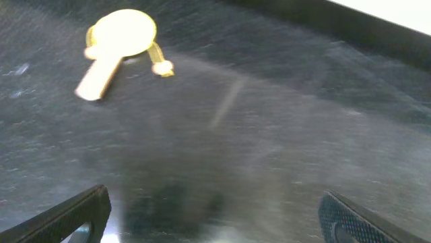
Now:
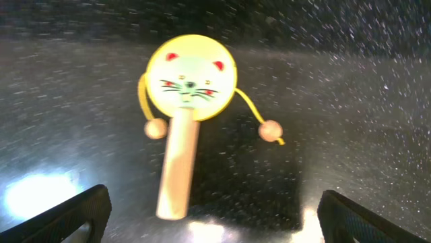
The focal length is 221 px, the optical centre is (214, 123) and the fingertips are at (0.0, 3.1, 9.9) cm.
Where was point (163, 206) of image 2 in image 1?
[83, 86]
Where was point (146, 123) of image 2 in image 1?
[85, 48]
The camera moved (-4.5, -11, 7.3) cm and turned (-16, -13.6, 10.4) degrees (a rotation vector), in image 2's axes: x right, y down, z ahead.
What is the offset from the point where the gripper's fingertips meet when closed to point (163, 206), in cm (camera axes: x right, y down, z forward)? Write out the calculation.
In image 1: (83, 86)
Lens distortion: small
Corrected for the turn = (83, 86) rotated by (16, 13.6, -10.4) degrees = (130, 46)
Disparity in y = 46 − 206 = -160 px
Pixels from centre = 46 − 123 = -77 px
Depth = (focal length × move down − pixels from centre × move ahead) / disparity = (221 × (-11) − (-77) × 7.3) / (-160) = (-2431 − (-562.1)) / (-160) = -1868.9 / (-160) = 11.7 cm
Right of the camera = (x − centre x) × depth / focal length = (163 − 214) × 11.7 / 221 = -2.7 cm
Down from the camera = (y − centre y) × depth / focal length = (206 − 123) × 11.7 / 221 = 4.4 cm
From the fingertips = (right, down, depth) − fingertips = (-2.7, 4.4, 11.7) − (0.0, 3.1, 9.9) = (-2.7, 1.3, 1.8) cm
Would the fingertips close on that exact spot? no
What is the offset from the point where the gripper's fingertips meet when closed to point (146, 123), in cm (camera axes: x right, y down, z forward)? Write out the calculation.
In image 1: (85, 48)
Lens distortion: small
Corrected for the turn = (85, 48) rotated by (16, 13.6, -10.4) degrees = (120, 6)
Disparity in y = 6 − 123 = -117 px
Pixels from centre = 6 − 123 = -117 px
Depth = (focal length × move down − pixels from centre × move ahead) / disparity = (221 × (-11) − (-117) × 7.3) / (-117) = (-2431 − (-854.1)) / (-117) = -1576.9 / (-117) = 13.5 cm
Right of the camera = (x − centre x) × depth / focal length = (146 − 214) × 13.5 / 221 = -4.2 cm
Down from the camera = (y − centre y) × depth / focal length = (123 − 123) × 13.5 / 221 = 0.0 cm
From the fingertips = (right, down, depth) − fingertips = (-4.2, 0.0, 13.5) − (0.0, 3.1, 9.9) = (-4.2, -3.1, 3.6) cm
Would the fingertips close on that exact spot? no
